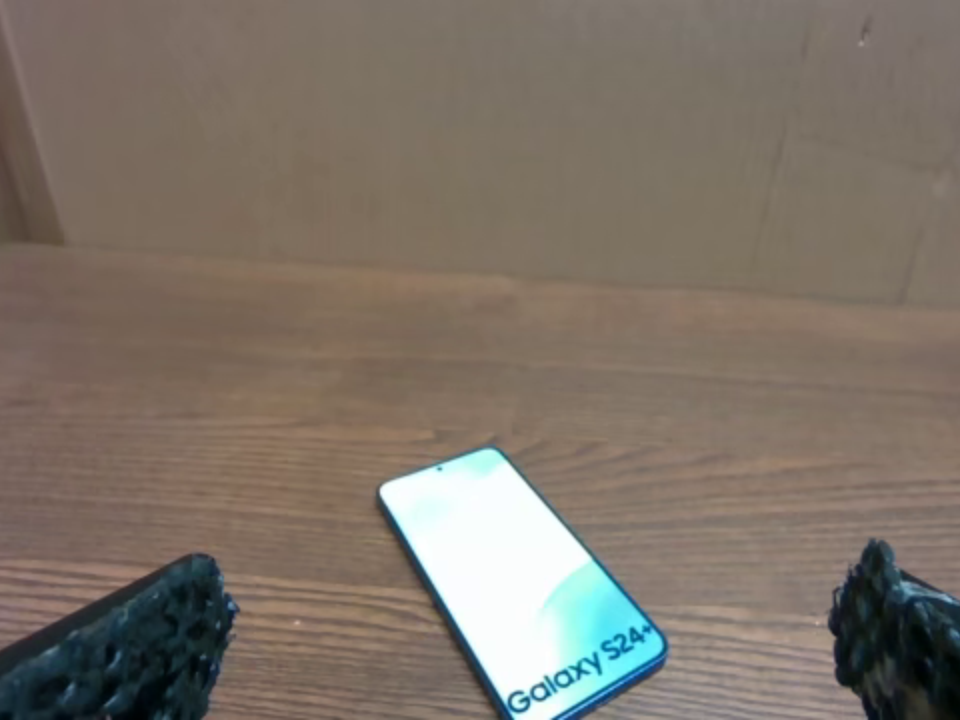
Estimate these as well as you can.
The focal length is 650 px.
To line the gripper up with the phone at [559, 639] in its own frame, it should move 0.01 m to the right and 0.15 m down.
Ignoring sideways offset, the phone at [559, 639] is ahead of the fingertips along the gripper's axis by 0.12 m.
